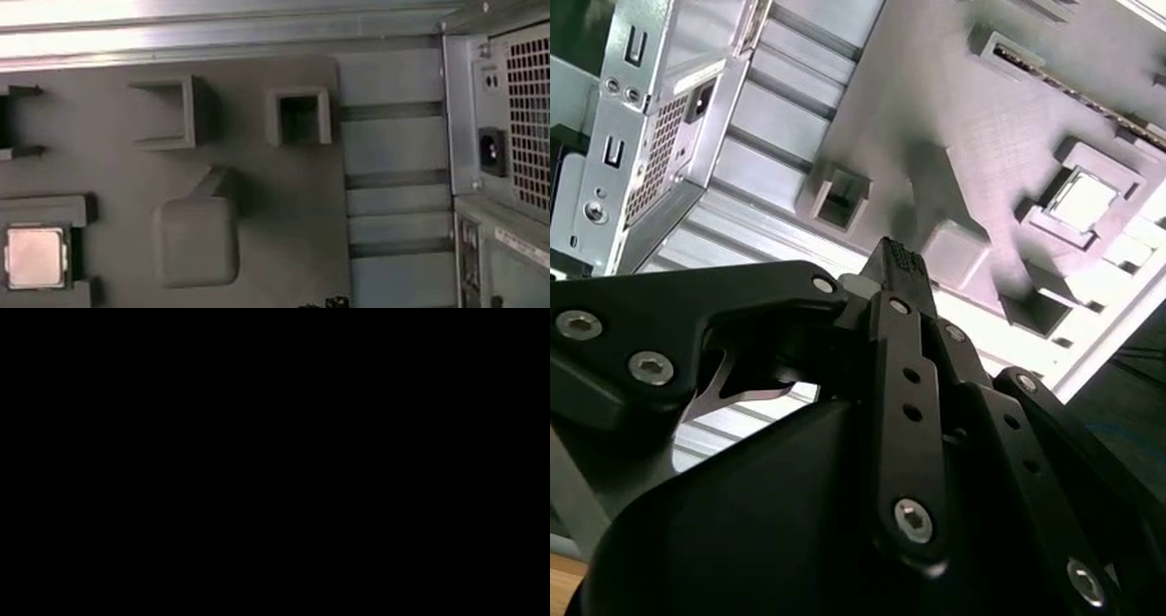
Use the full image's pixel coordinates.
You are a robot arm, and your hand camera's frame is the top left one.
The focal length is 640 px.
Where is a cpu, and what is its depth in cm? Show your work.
Position in the image: (36, 257)
Edges: (5, 258), (68, 258)
Apparent span = 68 - 5 = 63 px
True span ≈ 3.4 cm
Depth = focal length · true span / apparent span = 640 · 3.4 / 63 = 34.5 cm
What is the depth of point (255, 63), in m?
0.369
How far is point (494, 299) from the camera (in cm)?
29.9
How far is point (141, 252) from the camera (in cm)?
36.2
